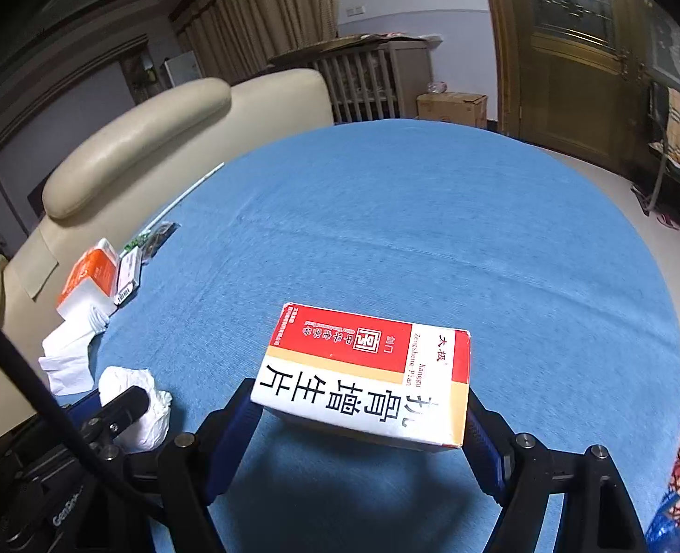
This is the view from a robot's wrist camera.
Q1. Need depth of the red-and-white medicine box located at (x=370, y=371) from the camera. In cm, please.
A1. 9.9 cm

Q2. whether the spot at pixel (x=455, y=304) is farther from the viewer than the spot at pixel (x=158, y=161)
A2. No

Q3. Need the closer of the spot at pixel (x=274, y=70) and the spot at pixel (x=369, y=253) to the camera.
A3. The spot at pixel (x=369, y=253)

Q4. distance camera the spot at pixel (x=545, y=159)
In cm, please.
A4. 35.0 cm

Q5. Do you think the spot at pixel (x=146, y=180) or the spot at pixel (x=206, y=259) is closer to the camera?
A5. The spot at pixel (x=206, y=259)

